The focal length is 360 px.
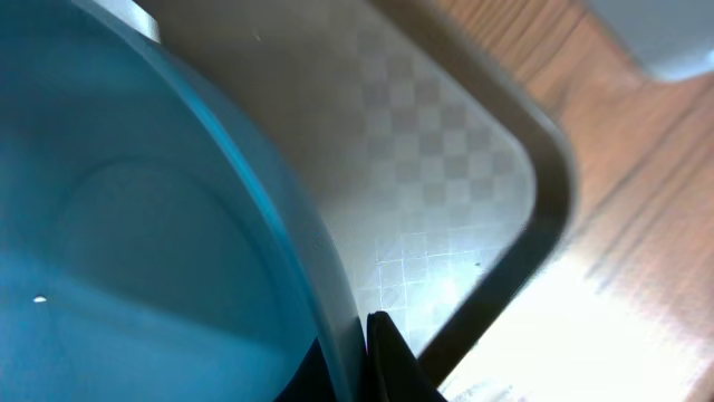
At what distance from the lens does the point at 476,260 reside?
0.609 ft

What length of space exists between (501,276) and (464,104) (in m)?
0.090

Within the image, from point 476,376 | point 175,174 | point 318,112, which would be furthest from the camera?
point 476,376

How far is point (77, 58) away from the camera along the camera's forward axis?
10.7 centimetres

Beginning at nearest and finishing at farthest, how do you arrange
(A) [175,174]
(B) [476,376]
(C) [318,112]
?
(A) [175,174]
(C) [318,112]
(B) [476,376]

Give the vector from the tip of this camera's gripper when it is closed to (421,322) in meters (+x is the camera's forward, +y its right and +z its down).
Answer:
(0.090, 0.032, 0.028)

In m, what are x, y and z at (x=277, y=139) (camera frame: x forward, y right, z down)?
(0.168, -0.038, -0.029)

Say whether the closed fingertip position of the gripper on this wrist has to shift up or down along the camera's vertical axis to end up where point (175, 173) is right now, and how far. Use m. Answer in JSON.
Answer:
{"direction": "up", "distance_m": 0.043}

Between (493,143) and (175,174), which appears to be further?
(493,143)

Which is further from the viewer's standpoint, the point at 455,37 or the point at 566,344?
the point at 566,344

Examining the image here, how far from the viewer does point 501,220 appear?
0.185 metres

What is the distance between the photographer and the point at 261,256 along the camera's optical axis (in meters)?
0.116

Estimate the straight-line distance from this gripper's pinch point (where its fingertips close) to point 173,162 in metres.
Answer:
0.078

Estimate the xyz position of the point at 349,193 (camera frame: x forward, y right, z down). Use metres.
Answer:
(0.174, -0.005, -0.004)

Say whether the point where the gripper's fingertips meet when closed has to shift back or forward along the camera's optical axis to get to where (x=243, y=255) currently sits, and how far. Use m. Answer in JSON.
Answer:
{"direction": "forward", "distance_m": 0.022}

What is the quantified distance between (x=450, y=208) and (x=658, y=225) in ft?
0.396

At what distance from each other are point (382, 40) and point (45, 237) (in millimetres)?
156

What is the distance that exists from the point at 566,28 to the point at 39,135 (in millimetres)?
228

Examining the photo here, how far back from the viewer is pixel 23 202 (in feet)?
0.416

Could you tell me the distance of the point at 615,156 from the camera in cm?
19.0

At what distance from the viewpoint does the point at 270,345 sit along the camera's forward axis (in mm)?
120

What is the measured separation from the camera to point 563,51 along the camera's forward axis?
18.1 centimetres

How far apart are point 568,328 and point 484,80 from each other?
5.56 inches

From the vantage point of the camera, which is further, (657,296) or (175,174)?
(657,296)

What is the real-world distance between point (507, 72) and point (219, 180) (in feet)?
0.474

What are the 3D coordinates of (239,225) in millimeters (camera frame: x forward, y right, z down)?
(116, -38, 7)

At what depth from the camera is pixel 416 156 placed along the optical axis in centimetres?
17.6
